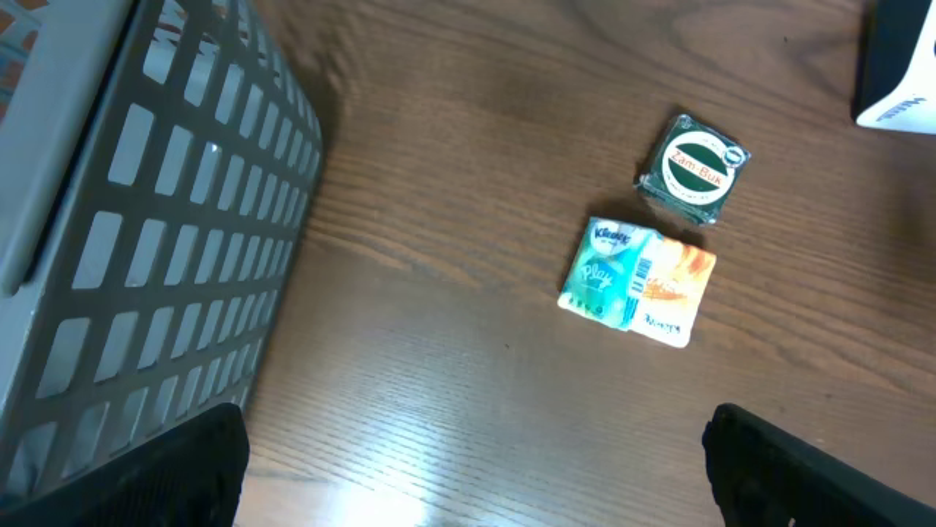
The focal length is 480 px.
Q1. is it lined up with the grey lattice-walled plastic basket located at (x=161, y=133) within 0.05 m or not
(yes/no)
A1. No

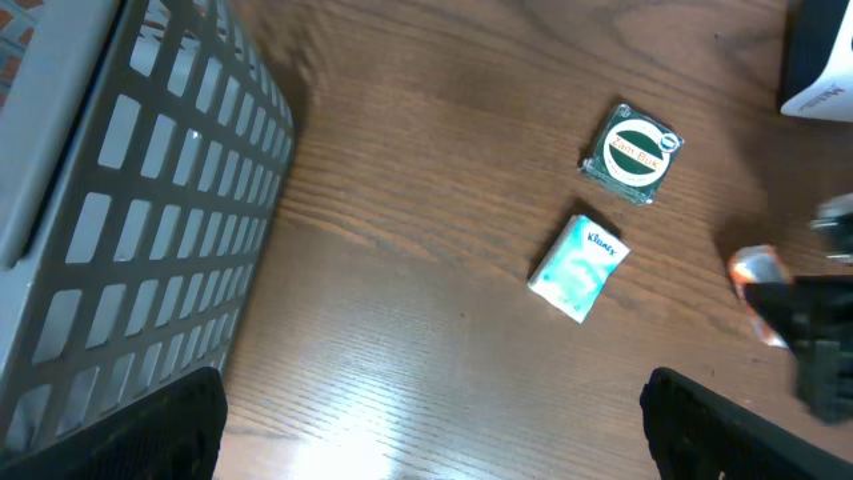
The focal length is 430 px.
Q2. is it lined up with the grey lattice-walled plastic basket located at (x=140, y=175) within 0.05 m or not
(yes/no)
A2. No

